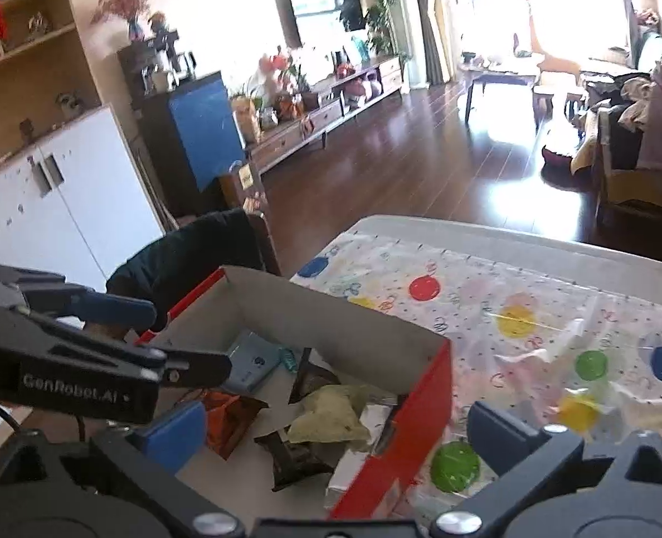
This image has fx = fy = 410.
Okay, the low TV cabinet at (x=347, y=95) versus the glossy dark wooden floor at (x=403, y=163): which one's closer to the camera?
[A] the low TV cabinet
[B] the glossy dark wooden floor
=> [B]
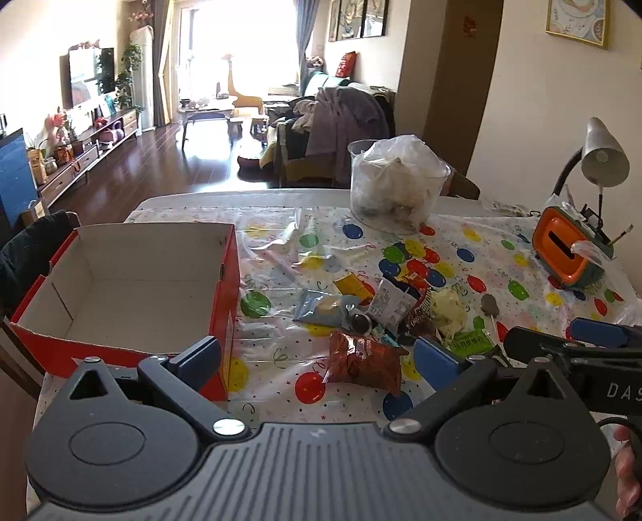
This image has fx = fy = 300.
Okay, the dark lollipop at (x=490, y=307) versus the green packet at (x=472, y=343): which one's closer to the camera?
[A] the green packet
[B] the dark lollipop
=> [A]
